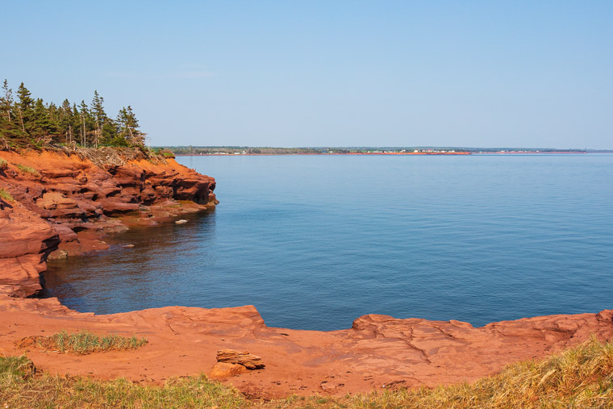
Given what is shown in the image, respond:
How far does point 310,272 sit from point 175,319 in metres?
18.0

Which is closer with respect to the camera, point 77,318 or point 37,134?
point 77,318

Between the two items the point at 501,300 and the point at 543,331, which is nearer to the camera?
the point at 543,331

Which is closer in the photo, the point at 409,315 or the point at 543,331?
the point at 543,331

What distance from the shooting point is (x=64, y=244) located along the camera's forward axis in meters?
47.9

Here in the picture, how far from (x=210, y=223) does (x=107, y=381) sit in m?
51.1

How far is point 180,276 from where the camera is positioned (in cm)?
3925

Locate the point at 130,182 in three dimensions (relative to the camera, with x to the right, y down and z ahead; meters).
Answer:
(-23.15, -2.53, 68.66)

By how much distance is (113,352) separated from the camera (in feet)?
59.8

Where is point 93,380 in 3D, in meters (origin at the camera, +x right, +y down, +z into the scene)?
(-6.12, 5.09, 14.54)

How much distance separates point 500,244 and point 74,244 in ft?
131

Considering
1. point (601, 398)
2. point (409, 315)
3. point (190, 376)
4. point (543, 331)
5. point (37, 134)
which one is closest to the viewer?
point (601, 398)

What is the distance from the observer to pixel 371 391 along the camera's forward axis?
15.3 m

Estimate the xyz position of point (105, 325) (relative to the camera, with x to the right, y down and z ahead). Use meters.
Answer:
(-8.71, 5.31, 22.14)

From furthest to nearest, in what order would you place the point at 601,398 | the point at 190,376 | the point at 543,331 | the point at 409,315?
the point at 409,315
the point at 543,331
the point at 190,376
the point at 601,398

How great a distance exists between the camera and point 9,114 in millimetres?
70054

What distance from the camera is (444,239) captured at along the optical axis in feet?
171

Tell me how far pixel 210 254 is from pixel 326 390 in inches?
1306

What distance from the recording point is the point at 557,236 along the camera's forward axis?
2070 inches

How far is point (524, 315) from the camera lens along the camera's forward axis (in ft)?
97.8

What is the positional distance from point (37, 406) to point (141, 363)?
17.0 ft

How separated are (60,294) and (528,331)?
91.6ft

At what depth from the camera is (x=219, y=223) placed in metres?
66.2
